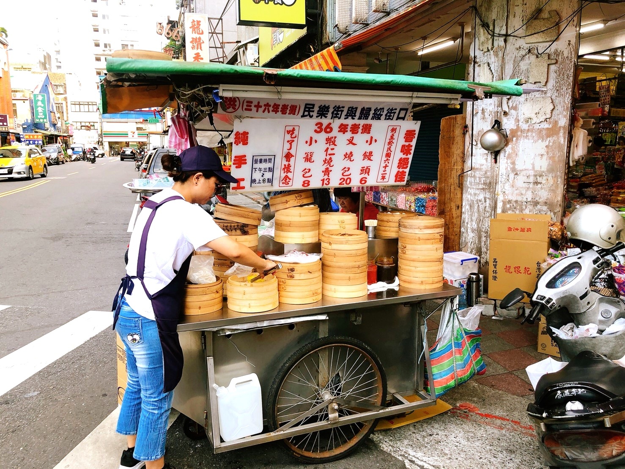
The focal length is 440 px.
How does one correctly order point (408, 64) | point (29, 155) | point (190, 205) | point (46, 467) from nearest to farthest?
point (190, 205), point (46, 467), point (408, 64), point (29, 155)

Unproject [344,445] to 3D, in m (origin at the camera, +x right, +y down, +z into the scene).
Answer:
(0.23, 1.52, 3.18)

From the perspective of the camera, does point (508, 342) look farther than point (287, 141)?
Yes

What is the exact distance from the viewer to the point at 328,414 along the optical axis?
3.09 m

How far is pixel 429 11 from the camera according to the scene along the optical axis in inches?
267

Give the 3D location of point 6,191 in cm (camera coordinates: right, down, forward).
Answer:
(-1282, -180, 1844)

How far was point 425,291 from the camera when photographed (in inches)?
133

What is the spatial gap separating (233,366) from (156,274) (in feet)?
2.68

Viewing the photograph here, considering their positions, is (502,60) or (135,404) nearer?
(135,404)

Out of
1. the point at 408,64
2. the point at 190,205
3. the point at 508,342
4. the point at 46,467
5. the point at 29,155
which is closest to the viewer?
the point at 190,205

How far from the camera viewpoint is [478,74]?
6.24 metres

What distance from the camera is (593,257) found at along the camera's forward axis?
10.3ft

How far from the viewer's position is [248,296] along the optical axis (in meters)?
2.86

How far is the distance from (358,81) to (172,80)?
1280mm

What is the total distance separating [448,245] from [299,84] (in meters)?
4.50

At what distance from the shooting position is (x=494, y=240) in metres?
5.61

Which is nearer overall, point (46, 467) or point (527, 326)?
point (46, 467)

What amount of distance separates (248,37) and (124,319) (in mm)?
19260

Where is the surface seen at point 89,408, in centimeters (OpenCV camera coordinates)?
(-194, 151, 383)

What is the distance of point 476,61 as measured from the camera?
6.27 m

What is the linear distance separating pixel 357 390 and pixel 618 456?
162 centimetres

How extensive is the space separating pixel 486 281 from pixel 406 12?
13.3ft

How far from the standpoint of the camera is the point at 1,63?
41938mm
